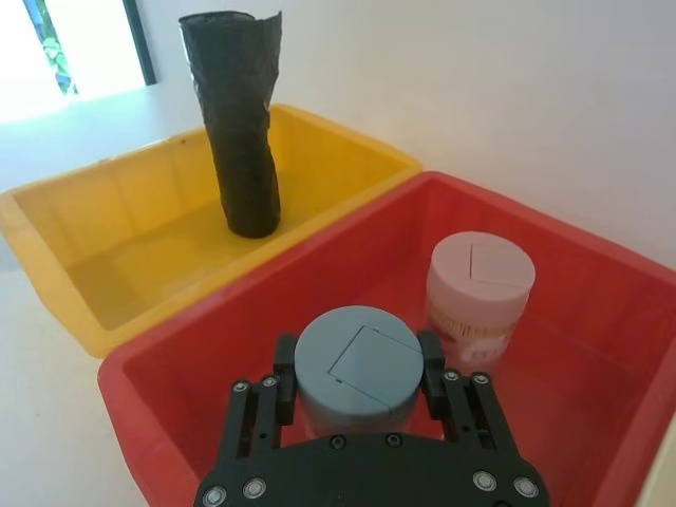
> Looking at the pink-lidded jar located at (x=479, y=286), how wide is it?
about 4.5 centimeters
> From where this photo was taken, how far away is the blue-lidded jar located at (x=357, y=361)?
about 15.8 centimeters
> how far apart the pink-lidded jar located at (x=479, y=286) and the blue-lidded jar located at (x=357, y=361)
about 6.9 centimeters
